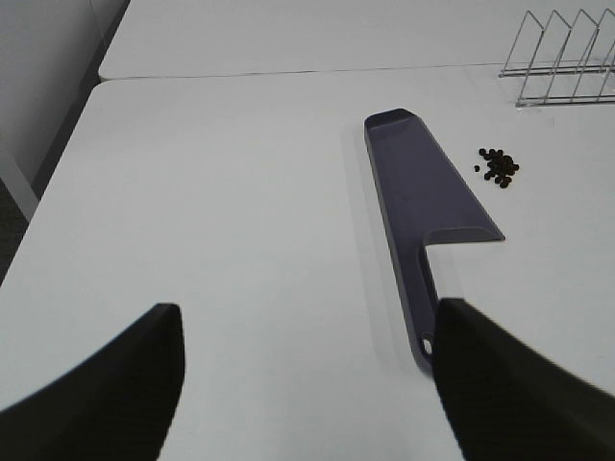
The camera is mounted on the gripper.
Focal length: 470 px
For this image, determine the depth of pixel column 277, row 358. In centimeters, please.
39 centimeters
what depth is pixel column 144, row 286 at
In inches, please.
18 inches
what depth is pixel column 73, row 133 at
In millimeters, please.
608 millimeters
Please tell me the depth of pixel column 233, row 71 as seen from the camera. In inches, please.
28 inches
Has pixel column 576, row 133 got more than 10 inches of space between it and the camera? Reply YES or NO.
YES
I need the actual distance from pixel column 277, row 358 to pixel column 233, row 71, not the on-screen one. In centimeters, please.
46 centimeters
